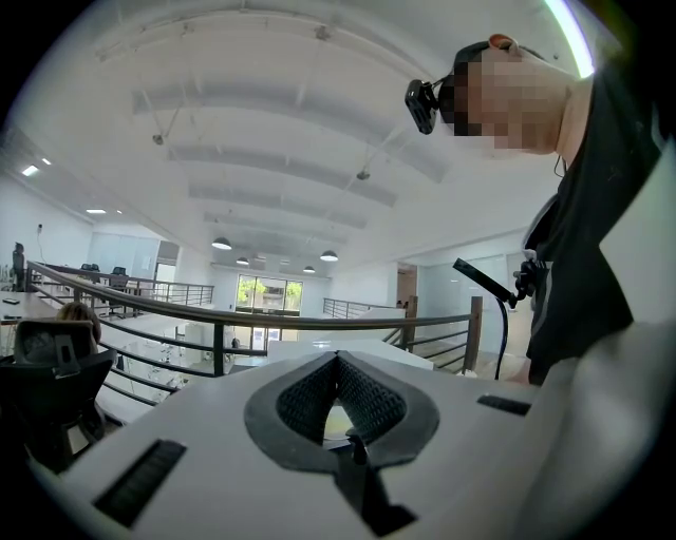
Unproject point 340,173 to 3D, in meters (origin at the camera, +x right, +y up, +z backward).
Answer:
(0.070, 2.187, -3.280)

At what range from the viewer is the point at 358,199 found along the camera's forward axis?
4.09 m

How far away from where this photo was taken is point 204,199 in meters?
3.70

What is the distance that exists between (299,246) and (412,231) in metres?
4.64

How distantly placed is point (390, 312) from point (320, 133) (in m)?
3.87

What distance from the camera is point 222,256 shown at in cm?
590.2

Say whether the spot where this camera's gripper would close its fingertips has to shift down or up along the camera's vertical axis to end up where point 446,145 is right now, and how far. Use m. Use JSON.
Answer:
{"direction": "up", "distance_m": 2.190}

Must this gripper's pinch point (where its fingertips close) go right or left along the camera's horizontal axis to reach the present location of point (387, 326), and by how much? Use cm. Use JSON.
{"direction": "right", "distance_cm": 41.4}

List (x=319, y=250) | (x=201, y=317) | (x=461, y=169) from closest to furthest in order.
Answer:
(x=201, y=317) < (x=461, y=169) < (x=319, y=250)

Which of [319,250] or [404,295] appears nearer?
[404,295]

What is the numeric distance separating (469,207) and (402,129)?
175.6 centimetres

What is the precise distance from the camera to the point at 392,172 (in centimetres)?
300.8

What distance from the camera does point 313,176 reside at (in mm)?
3281

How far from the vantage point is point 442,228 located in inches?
110.01

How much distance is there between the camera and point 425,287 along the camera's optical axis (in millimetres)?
5047

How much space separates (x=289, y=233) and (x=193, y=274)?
386.9cm

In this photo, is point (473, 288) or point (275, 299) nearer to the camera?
point (473, 288)

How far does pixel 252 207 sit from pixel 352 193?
3.03 metres

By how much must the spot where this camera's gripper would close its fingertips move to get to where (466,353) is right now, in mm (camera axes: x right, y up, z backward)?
(2018, -1267, -1836)

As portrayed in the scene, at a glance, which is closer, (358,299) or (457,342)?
(457,342)

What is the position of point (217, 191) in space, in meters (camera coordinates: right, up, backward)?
(-3.408, 2.242, -3.631)

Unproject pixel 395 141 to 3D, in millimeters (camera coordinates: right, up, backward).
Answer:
(987, 2195, -2204)

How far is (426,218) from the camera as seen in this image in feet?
10.32

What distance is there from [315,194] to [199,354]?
5983 mm

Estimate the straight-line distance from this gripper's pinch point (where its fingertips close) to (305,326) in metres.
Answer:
1.05

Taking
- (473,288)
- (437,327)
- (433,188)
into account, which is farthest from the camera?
(437,327)

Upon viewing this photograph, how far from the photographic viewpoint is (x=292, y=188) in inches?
151.43
